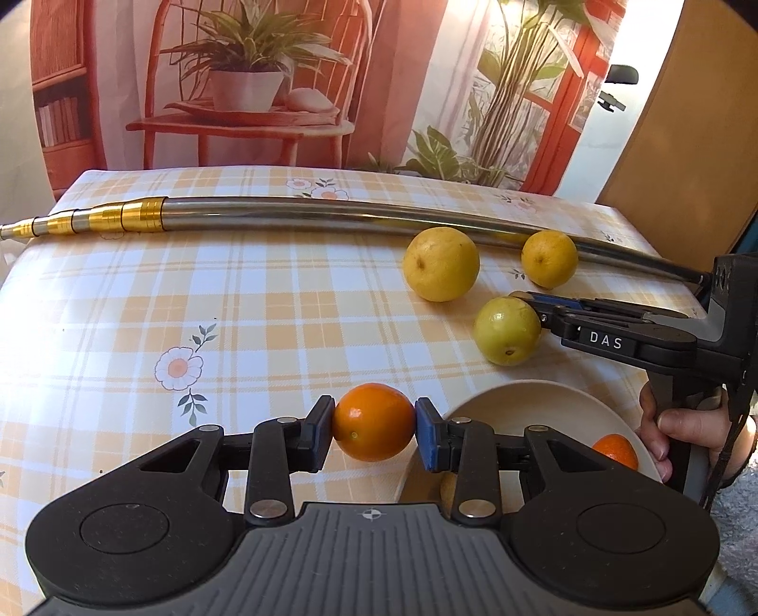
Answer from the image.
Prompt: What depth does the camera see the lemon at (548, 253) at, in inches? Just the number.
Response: 11.2

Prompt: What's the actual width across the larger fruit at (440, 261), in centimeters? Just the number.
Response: 5.6

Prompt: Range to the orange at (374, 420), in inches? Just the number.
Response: 5.1

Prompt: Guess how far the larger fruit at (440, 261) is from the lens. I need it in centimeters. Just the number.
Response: 23.4

